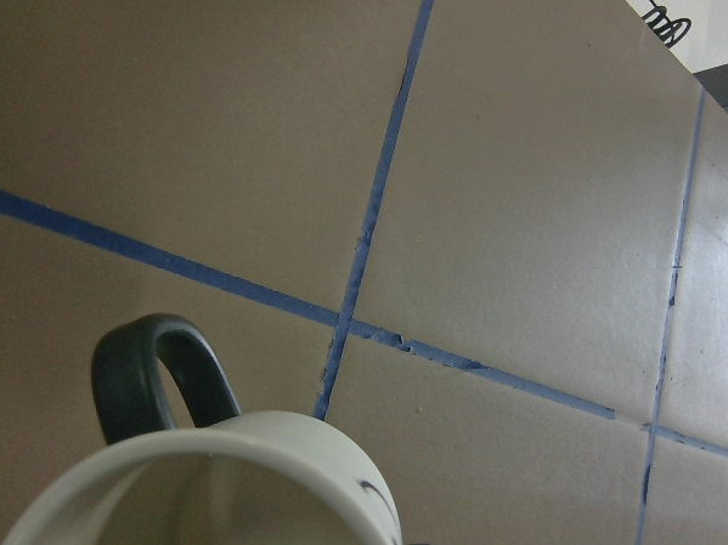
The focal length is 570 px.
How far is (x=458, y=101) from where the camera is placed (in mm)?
433

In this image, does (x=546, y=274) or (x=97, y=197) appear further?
(x=546, y=274)

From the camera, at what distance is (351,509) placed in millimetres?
127

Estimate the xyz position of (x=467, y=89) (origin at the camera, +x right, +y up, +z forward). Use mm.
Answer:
(80, 142, 438)

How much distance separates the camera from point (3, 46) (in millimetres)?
263

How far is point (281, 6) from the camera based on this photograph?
13.69 inches

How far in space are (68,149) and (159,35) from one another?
0.081 meters

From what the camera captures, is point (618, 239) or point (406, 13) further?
point (618, 239)

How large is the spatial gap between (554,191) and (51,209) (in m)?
0.392

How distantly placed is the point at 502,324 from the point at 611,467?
0.206m

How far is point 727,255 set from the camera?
682mm

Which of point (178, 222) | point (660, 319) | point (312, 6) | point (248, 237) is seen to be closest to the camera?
point (178, 222)

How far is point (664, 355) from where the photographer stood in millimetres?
597

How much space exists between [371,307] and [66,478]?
0.273m

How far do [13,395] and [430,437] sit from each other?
0.867 feet

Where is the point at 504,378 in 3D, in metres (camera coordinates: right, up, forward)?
(0.113, -0.085, 0.454)

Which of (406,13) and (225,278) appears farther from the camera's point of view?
(406,13)

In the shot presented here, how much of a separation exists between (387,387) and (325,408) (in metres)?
0.050

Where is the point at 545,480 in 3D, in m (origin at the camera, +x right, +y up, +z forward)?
(0.153, -0.176, 0.479)

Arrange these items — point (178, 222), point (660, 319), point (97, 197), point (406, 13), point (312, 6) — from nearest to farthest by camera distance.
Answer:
point (97, 197) < point (178, 222) < point (312, 6) < point (406, 13) < point (660, 319)

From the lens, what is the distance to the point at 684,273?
62.3cm

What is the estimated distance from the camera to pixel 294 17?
353mm

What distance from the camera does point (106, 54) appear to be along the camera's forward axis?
0.290 m
